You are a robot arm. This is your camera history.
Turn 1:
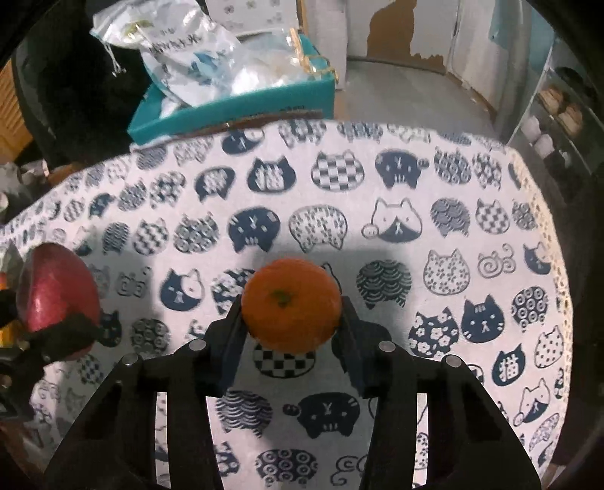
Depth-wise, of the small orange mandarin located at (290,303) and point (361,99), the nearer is the small orange mandarin located at (290,303).
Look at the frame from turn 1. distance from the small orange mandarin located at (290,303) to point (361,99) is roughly 40.4 inches
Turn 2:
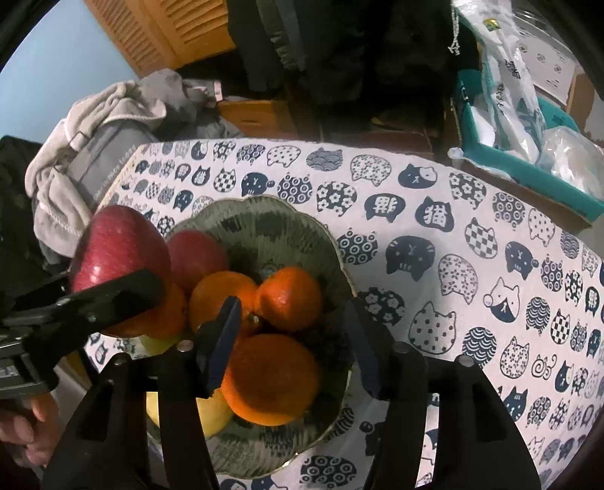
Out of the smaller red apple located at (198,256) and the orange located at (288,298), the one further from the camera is the smaller red apple.
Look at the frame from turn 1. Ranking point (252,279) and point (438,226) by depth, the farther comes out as point (438,226).
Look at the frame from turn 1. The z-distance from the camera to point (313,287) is 3.6 inches.
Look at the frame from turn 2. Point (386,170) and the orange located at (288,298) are 6.2 inches apart.
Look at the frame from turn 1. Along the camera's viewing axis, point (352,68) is 38.9 inches out.
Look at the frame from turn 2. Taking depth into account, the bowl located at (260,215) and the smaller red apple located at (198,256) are 3.6 inches apart.
